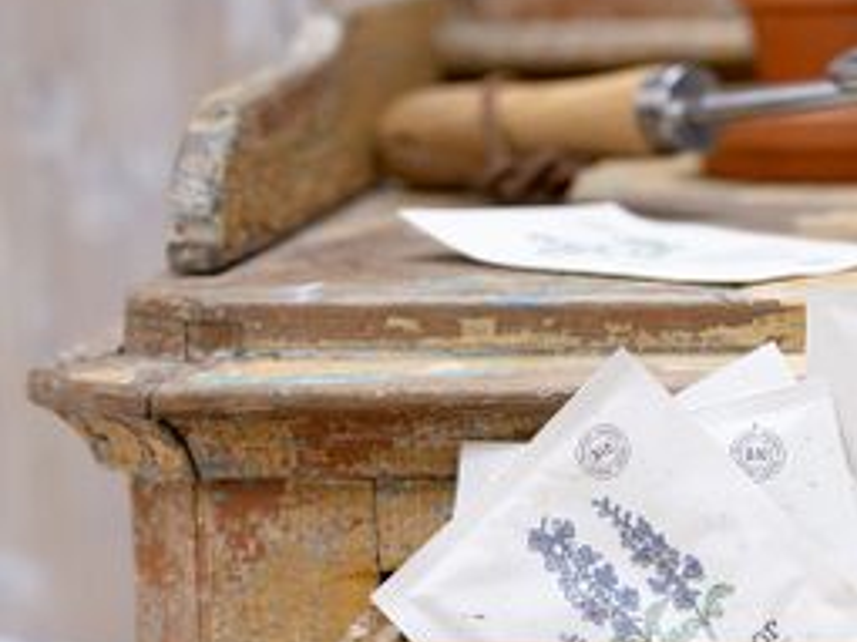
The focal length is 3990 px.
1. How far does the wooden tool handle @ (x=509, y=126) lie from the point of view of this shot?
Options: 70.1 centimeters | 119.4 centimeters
119.4 centimeters
